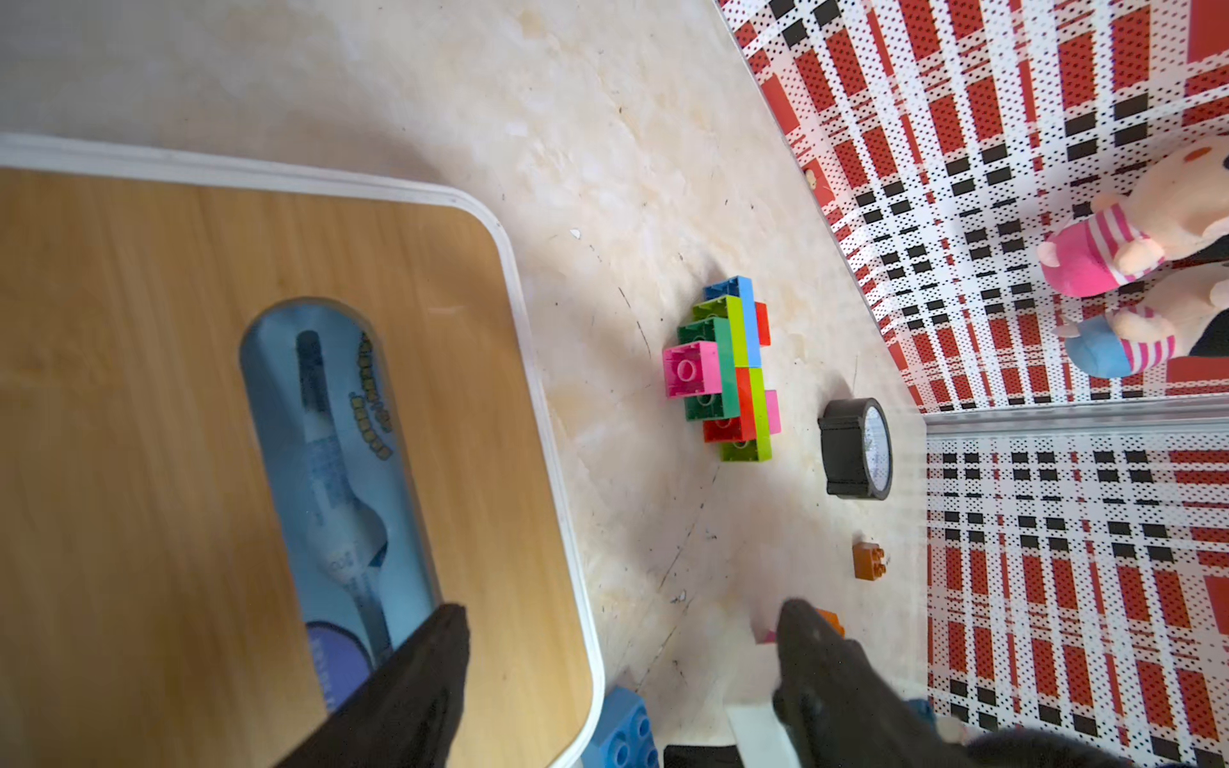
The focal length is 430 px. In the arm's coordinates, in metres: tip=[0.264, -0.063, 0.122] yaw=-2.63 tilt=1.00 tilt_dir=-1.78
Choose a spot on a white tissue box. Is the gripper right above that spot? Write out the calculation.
White tissue box: pixel (765, 735)
Spot straight below the gripper: (497, 585)
Error right in the picture ≈ 0.076 m
Error up in the picture ≈ -0.048 m
Picture right, in the arm's axes = (cos(yaw), sin(yaw)) = (cos(-2.63), sin(-2.63)) = (-0.872, -0.490)
Picture up, in the arm's axes = (-sin(yaw), cos(yaw)) = (0.490, -0.872)
Move = error right * picture right + error up * picture up = 0.076 * (-0.872, -0.490) + (-0.048) * (0.490, -0.872) = (-0.090, 0.005) m
Target = tip + move = (0.264, -0.063) + (-0.090, 0.005) = (0.174, -0.058) m
Length of the move = sqrt((-0.090)^2 + 0.005^2) = 0.090 m
Lined up (within 0.02 m)? 0.090 >= 0.02, so no
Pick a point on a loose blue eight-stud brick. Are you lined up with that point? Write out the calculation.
Loose blue eight-stud brick: pixel (621, 731)
Spot straight below the gripper: (497, 585)
Error right in the picture ≈ 0.098 m
Error up in the picture ≈ -0.083 m
Picture right, in the arm's axes = (cos(yaw), sin(yaw)) = (cos(-2.63), sin(-2.63)) = (-0.872, -0.490)
Picture up, in the arm's axes = (-sin(yaw), cos(yaw)) = (0.490, -0.872)
Move = error right * picture right + error up * picture up = 0.098 * (-0.872, -0.490) + (-0.083) * (0.490, -0.872) = (-0.126, 0.024) m
Target = tip + move = (0.264, -0.063) + (-0.126, 0.024) = (0.138, -0.039) m
Length of the move = sqrt((-0.126)^2 + 0.024^2) = 0.128 m
Lined up (within 0.02 m)? 0.128 >= 0.02, so no
